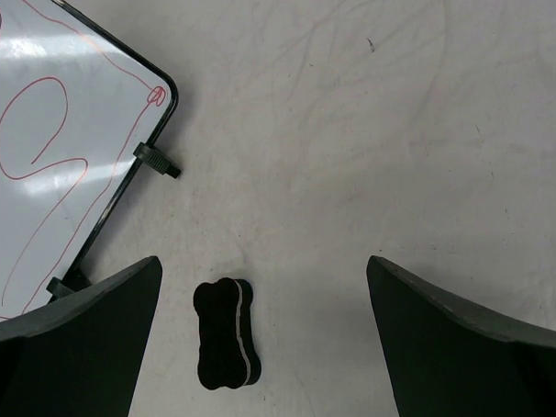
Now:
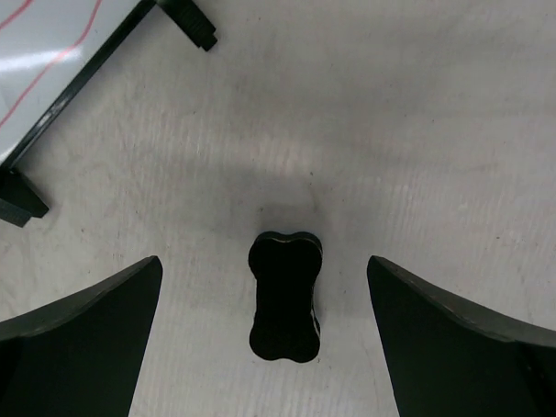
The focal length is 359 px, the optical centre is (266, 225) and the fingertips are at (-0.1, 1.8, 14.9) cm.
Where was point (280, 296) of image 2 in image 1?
[214, 327]
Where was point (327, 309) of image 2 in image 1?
[263, 344]
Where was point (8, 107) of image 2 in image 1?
[74, 231]
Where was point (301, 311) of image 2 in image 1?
[229, 338]
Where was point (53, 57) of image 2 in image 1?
[95, 198]
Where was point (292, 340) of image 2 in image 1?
[225, 366]
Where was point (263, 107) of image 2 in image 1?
[208, 201]
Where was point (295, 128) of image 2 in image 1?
[227, 208]
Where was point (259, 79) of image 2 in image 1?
[204, 185]
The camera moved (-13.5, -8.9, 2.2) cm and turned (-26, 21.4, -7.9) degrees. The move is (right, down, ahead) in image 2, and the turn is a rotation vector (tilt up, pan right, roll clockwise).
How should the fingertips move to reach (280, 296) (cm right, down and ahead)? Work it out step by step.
Same point in image 1: (214, 327)
Lens distortion: small
With the camera's turn undone = (214, 327) rotated by (26, -21.4, 7.9) degrees = (59, 142)
Parallax in x = 59 - 280 = -221 px
Pixels from centre = 59 - 266 = -207 px
Depth = (focal length · move right - pixels from centre · move ahead) / parallax = (359 · (-13.5) - (-207) · 2.2) / (-221) = (-4846.5 - (-455.4)) / (-221) = -4391.1 / (-221) = 19.9 cm
Right of the camera = (x - centre x) · depth / focal length = (280 - 266) · 19.9 / 359 = 0.8 cm
Down from the camera = (y - centre y) · depth / focal length = (296 - 225) · 19.9 / 359 = 3.9 cm
Offset = (right, down, depth) - fingertips = (0.8, 3.9, 19.9) - (-0.1, 1.8, 14.9) = (0.9, 2.1, 5.0) cm
Between the fingers? no
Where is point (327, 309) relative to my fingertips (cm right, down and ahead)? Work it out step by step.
Same point in image 1: (263, 344)
Lens distortion: small
With the camera's turn undone = (263, 344) rotated by (26, -21.4, 7.9) degrees = (117, 167)
Parallax in x = 117 - 327 = -210 px
Pixels from centre = 117 - 266 = -149 px
Depth = (focal length · move right - pixels from centre · move ahead) / parallax = (359 · (-13.5) - (-149) · 2.2) / (-210) = (-4846.5 - (-327.8)) / (-210) = -4518.7 / (-210) = 21.5 cm
Right of the camera = (x - centre x) · depth / focal length = (327 - 266) · 21.5 / 359 = 3.7 cm
Down from the camera = (y - centre y) · depth / focal length = (309 - 225) · 21.5 / 359 = 5.0 cm
Offset = (right, down, depth) - fingertips = (3.7, 5.0, 21.5) - (-0.1, 1.8, 14.9) = (3.8, 3.2, 6.6) cm
Between the fingers? no
